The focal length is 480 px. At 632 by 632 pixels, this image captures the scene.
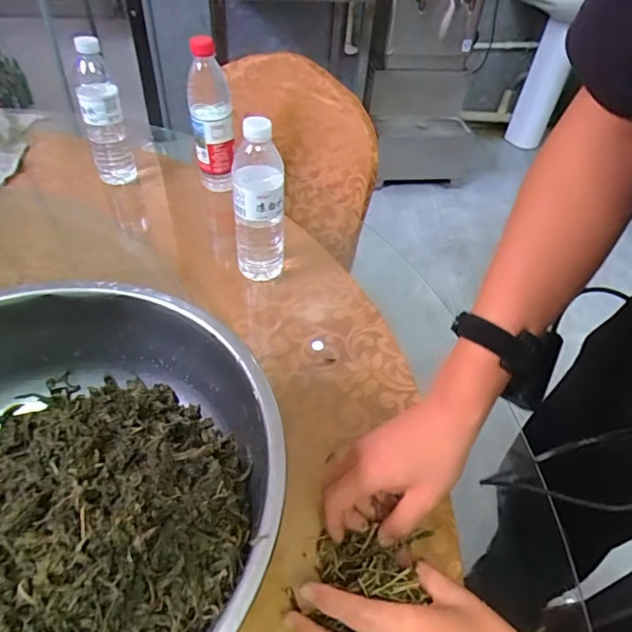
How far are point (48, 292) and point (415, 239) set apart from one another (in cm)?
170.2

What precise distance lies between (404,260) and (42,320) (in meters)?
1.602

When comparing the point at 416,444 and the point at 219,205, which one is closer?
the point at 416,444

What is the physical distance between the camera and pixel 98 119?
2.420 ft

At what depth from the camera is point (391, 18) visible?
168.7 cm

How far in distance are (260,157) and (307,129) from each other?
0.236 m

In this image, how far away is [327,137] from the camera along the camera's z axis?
783 mm

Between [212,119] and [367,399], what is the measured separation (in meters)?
0.480

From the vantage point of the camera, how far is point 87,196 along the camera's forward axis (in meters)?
0.783

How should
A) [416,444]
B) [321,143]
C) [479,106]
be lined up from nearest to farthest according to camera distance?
1. [416,444]
2. [321,143]
3. [479,106]

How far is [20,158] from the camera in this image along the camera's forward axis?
2.800ft

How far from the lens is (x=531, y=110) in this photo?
7.691 feet

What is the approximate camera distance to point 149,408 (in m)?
0.440

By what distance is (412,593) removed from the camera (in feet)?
1.200

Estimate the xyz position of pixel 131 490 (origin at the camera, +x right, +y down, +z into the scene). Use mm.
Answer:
(-127, 120, 328)

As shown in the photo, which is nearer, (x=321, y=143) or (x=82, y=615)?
(x=82, y=615)

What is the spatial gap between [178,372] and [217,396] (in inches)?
2.09

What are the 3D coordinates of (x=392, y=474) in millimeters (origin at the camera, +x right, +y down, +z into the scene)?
(61, 127, 382)

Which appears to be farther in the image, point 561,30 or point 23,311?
point 561,30

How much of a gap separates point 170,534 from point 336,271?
450mm

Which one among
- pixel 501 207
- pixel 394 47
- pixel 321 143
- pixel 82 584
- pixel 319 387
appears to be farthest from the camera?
pixel 501 207

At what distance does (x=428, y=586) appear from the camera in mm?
380

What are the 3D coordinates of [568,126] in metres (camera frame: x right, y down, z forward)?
(0.183, -0.138, 0.345)
